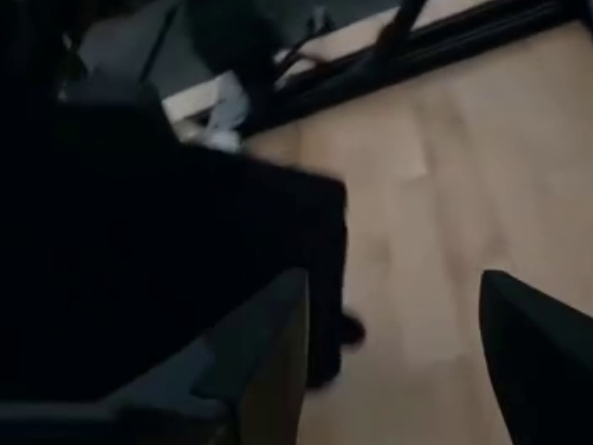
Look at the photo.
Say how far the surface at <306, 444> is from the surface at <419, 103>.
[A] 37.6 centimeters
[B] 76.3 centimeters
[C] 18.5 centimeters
A
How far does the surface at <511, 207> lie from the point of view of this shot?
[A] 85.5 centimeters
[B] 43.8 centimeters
B
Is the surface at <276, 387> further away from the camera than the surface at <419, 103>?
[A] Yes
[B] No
B
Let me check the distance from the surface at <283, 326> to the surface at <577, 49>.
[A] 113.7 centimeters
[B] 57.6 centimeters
B
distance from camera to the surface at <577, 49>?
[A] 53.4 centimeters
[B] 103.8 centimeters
A
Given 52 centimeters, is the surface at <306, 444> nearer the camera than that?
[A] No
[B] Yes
B
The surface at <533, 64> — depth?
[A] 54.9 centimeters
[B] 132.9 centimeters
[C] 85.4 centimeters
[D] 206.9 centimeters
A
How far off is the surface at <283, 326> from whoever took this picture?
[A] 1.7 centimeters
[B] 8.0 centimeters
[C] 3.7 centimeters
B
